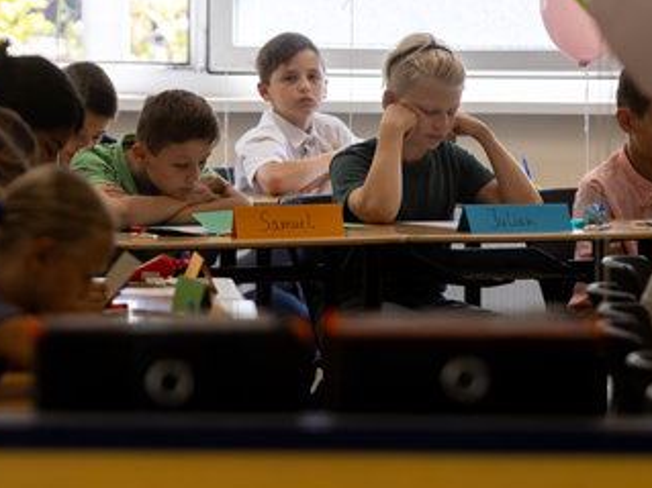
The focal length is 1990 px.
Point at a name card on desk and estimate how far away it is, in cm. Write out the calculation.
Position in the image: (516, 219)
Edge pixels: (460, 219), (571, 219)
Apparent size = 571 - 460 = 111 px
True size ≈ 27.0 cm
Depth = focal length · true size / apparent size = 1990 · 27.0 / 111 = 484.1 cm
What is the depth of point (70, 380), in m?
2.708
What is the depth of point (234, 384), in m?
2.727
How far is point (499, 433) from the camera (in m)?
2.679
